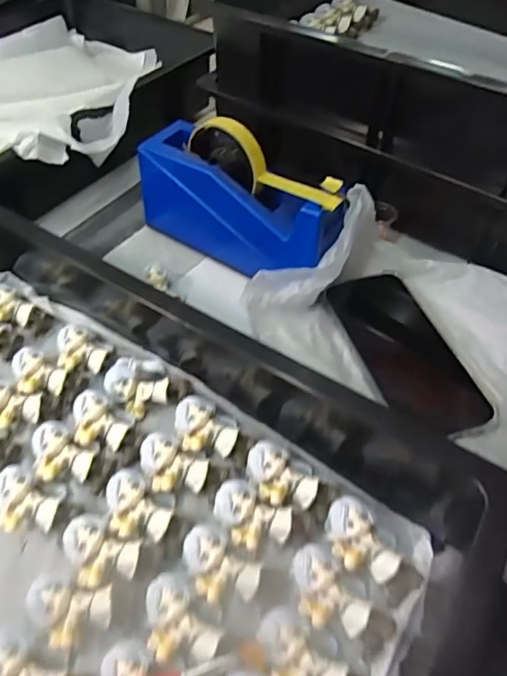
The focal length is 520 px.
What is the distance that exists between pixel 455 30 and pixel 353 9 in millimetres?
130

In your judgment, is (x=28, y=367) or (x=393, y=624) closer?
(x=393, y=624)

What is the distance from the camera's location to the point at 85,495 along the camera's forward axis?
357 millimetres

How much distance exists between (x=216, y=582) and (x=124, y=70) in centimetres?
69.7

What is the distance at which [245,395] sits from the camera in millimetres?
396

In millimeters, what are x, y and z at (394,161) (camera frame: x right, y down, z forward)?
(129, -165, 479)

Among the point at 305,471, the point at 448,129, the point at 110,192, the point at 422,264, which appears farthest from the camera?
the point at 110,192

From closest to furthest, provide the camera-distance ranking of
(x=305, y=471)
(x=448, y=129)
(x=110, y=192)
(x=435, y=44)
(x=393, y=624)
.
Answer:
(x=393, y=624)
(x=305, y=471)
(x=448, y=129)
(x=110, y=192)
(x=435, y=44)

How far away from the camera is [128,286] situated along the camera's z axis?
1.193 ft

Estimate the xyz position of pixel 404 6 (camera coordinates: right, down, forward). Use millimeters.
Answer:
(187, -419, 638)

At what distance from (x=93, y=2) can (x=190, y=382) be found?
62.6 cm

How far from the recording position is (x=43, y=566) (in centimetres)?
32.7

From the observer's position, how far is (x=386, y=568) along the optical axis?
321 mm

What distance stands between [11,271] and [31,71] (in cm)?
36.5

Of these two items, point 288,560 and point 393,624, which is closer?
point 393,624

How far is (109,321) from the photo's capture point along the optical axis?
41.8 cm

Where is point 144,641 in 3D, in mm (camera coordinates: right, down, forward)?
(-64, 173, 304)

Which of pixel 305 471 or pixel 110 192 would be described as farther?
pixel 110 192

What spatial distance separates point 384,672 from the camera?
0.955ft

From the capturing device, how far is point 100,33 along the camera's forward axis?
0.714 m

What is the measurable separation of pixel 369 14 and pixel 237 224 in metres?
0.398

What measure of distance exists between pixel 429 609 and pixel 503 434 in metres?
0.151

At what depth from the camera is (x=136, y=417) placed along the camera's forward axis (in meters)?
0.390
